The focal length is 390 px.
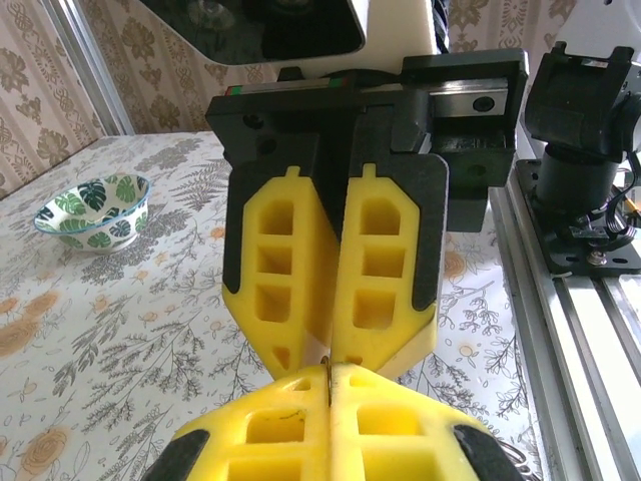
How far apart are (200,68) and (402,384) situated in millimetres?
671

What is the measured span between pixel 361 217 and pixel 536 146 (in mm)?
481

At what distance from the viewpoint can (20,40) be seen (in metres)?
0.64

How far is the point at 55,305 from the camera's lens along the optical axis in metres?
0.38

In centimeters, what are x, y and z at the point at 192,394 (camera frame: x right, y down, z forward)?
(-9.5, 11.1, 28.2)

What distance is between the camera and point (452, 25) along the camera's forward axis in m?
0.58

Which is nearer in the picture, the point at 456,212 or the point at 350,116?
the point at 350,116

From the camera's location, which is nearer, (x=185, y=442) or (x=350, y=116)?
(x=185, y=442)

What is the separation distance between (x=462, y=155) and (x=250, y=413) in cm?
9.8

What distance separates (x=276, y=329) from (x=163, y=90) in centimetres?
78.9

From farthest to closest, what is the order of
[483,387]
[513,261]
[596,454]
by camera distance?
[513,261] > [483,387] > [596,454]

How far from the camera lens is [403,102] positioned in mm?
108

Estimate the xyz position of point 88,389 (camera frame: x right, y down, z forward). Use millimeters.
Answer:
(-181, 114, 296)

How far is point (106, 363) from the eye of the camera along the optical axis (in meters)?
0.32

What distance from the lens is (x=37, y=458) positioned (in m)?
0.26

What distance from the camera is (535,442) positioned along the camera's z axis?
0.23 metres

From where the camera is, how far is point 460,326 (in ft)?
0.99
